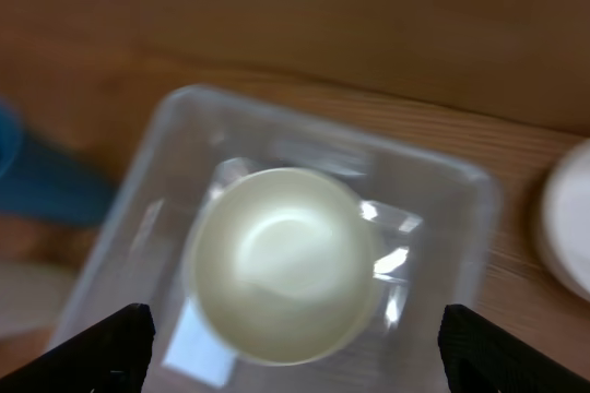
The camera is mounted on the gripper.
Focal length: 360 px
- Hit the blue cup sideways toward the farthest side edge of the frame. Which way is that, right or left?
Options: right | left
- right
- If I widen the canvas only on the side opposite where the blue cup lies relative to the gripper, do I extend the right or left edge?
Options: right | left
- right
